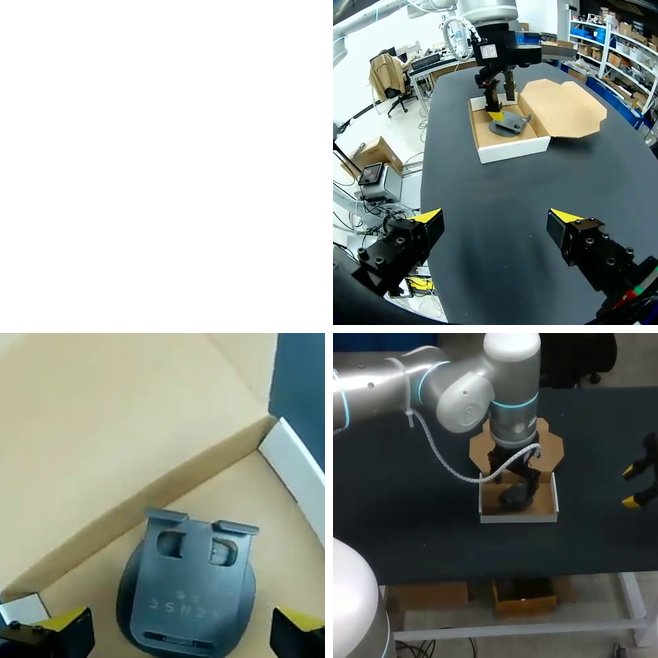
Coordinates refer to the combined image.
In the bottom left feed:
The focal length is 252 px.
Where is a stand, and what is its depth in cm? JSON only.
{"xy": [185, 602], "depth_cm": 14.0}
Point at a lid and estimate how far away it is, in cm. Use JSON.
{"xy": [76, 411], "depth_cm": 12.0}
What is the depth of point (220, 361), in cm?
12.5
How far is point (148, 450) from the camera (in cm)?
12.6
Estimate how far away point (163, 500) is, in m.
0.155
